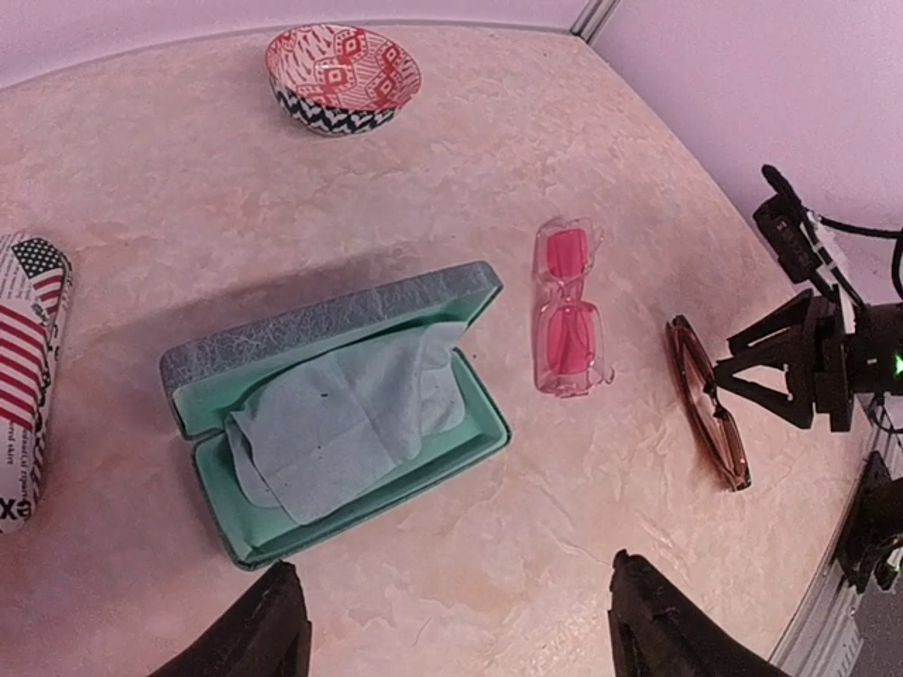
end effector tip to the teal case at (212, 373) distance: 12 cm
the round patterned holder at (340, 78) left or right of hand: left
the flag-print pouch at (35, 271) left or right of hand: left
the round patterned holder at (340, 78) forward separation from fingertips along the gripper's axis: 36 cm
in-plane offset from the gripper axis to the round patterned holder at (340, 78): left by 9 cm, up by 12 cm
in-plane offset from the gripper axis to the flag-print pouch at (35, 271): left by 22 cm, up by 3 cm
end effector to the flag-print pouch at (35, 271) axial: 13 cm
